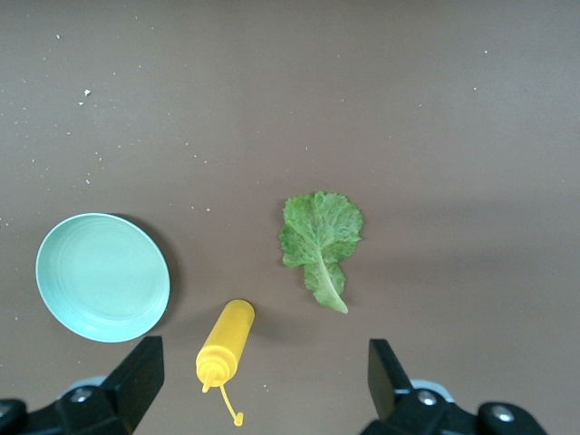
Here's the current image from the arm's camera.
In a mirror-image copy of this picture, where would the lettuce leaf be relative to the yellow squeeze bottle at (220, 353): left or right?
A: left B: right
A
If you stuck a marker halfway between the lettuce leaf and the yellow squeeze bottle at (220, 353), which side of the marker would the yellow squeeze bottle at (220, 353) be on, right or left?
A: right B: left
B
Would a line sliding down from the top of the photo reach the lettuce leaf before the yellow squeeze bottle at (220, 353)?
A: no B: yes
B
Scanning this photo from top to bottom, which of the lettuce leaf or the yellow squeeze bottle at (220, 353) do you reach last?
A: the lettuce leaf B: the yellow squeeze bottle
B
